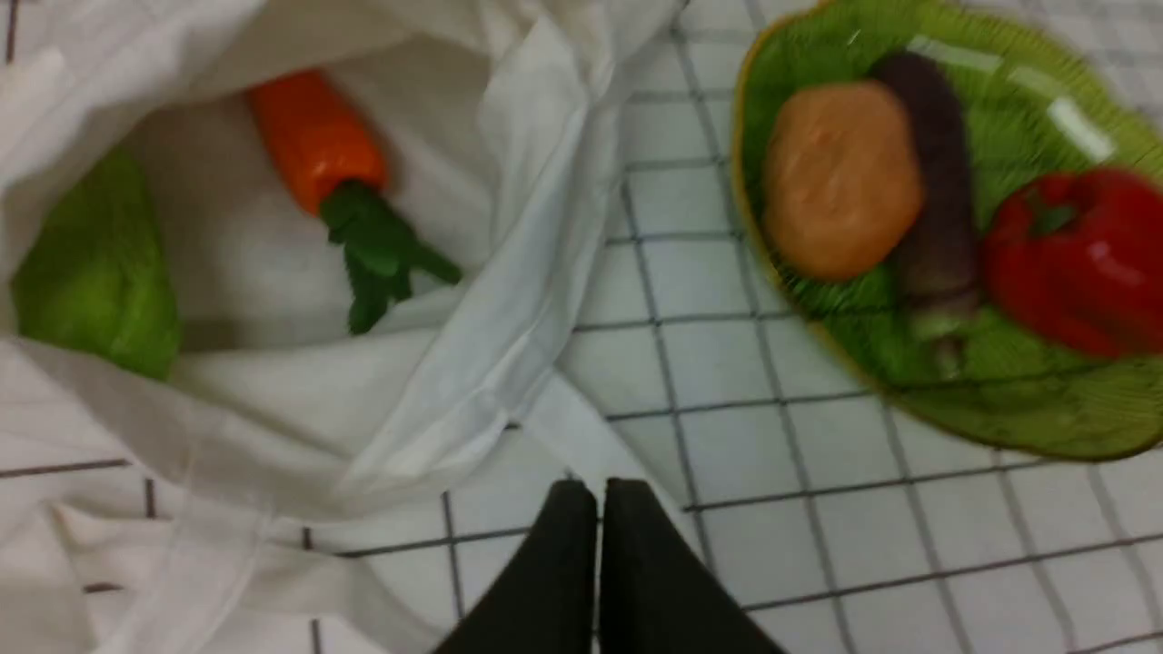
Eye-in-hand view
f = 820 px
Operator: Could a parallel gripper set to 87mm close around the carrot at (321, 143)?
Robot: Yes.
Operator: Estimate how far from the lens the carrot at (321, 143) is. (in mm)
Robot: Around 309mm.
